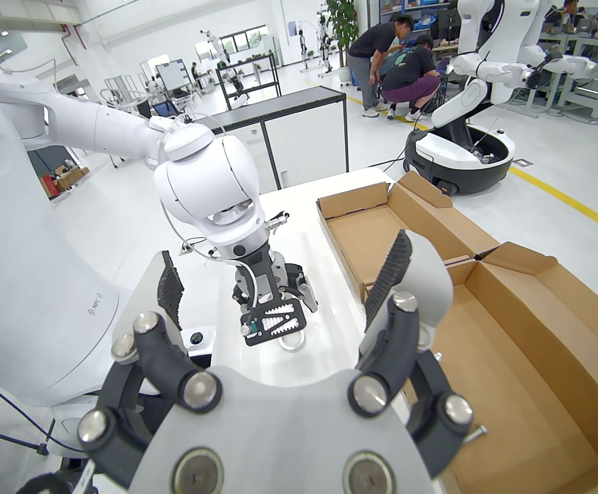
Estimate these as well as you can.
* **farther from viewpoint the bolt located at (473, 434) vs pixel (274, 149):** pixel (274, 149)
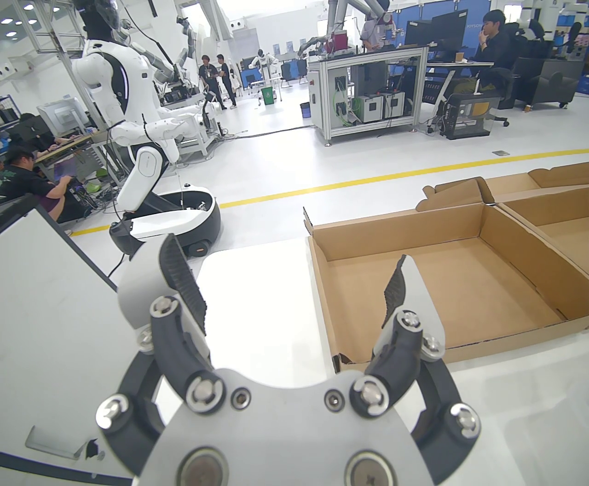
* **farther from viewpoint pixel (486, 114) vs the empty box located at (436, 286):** pixel (486, 114)
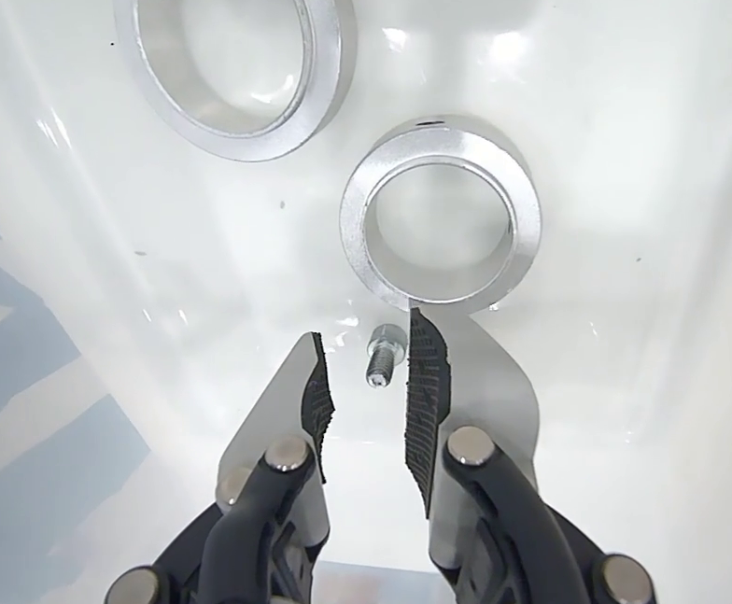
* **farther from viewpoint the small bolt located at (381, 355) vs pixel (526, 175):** the small bolt located at (381, 355)
